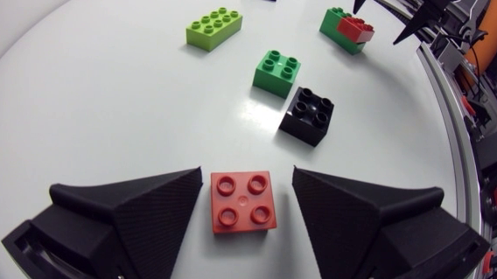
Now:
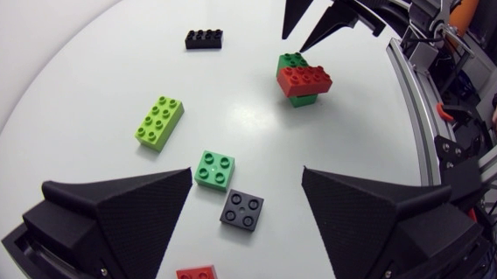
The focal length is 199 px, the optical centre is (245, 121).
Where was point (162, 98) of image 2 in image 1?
[222, 8]
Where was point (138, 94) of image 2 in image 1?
[189, 12]
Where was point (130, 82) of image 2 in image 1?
[181, 4]
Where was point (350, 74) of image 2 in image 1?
[389, 53]
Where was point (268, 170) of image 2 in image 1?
[326, 92]
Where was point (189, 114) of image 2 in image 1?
[246, 33]
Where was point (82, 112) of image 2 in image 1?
[119, 19]
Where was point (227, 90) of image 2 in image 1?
[284, 27]
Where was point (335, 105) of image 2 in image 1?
[379, 67]
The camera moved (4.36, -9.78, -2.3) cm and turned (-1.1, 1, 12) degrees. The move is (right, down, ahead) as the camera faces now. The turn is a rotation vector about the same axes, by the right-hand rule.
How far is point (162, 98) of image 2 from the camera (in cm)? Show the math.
Match in image 1: (222, 8)
Lens distortion: too large to triangulate
Estimated depth ≈ 22.7 cm
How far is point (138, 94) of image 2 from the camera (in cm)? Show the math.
Match in image 1: (189, 12)
Lens distortion: too large to triangulate
Estimated depth ≈ 25.9 cm
